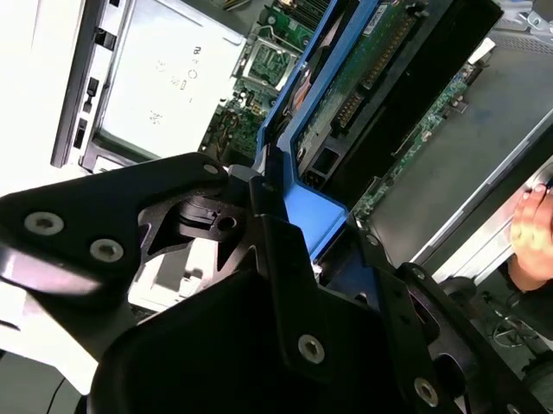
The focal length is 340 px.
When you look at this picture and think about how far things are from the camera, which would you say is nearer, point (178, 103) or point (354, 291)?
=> point (354, 291)
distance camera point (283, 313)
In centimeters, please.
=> 7.0cm
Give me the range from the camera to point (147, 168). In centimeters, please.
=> 9.5cm
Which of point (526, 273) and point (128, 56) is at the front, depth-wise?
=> point (128, 56)
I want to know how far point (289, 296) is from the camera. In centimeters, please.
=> 7.5cm
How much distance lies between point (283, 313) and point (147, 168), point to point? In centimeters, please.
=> 5.6cm
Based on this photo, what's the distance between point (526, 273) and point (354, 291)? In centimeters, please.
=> 59.6cm
